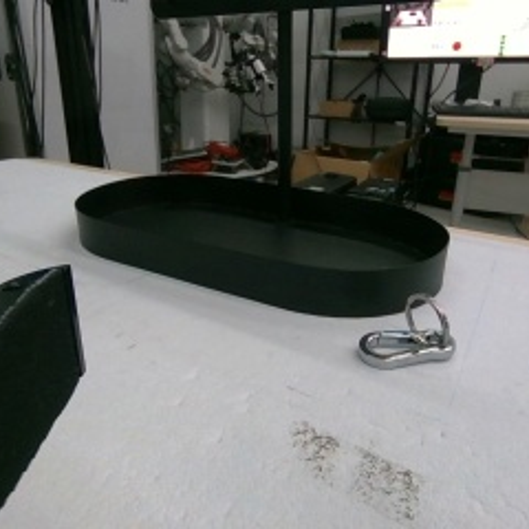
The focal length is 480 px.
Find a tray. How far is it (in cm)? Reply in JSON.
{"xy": [263, 241], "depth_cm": 38.3}
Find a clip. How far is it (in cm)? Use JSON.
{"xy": [404, 338], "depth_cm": 24.2}
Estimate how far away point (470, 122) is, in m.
1.30
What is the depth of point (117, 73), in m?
2.12
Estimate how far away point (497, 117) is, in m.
1.35
